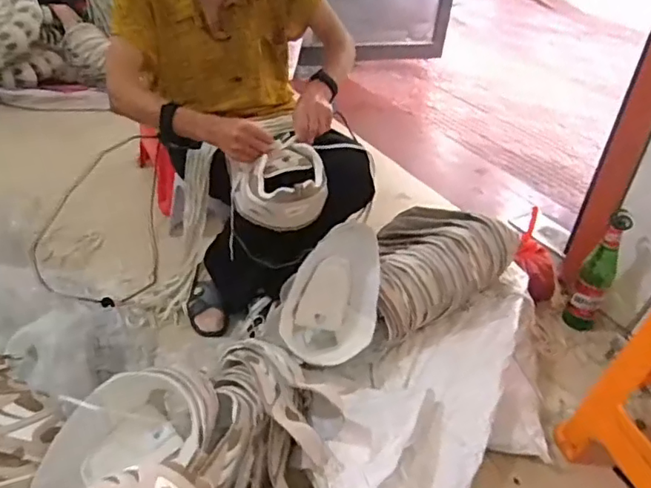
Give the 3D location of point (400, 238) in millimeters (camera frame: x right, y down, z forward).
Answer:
(155, -12, 1181)

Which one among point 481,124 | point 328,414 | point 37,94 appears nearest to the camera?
point 328,414

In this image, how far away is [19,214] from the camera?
125.4 cm

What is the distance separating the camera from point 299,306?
1.078m

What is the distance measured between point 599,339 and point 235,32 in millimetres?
1028

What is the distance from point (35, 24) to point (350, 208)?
1.814 meters

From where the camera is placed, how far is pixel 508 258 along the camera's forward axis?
3.988 feet

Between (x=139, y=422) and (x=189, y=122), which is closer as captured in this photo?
(x=139, y=422)

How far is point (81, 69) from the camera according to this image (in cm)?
240.4

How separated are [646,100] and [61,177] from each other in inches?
79.75

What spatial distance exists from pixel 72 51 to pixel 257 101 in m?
1.534

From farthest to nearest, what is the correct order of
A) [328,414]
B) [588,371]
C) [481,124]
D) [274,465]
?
[481,124] → [588,371] → [328,414] → [274,465]

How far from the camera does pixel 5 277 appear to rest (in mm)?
1116

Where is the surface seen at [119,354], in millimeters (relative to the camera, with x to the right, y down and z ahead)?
(-408, 217, 1119)

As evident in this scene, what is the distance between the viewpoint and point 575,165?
2.318 metres

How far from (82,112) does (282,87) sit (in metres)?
1.312

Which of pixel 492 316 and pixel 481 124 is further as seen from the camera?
pixel 481 124

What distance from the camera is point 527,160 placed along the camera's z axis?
221.8cm

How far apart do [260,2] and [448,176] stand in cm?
124.5

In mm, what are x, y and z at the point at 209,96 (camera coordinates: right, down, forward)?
(-246, -313, 1204)

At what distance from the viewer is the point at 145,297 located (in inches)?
50.10

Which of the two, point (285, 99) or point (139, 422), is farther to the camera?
point (285, 99)

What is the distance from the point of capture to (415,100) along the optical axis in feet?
8.629
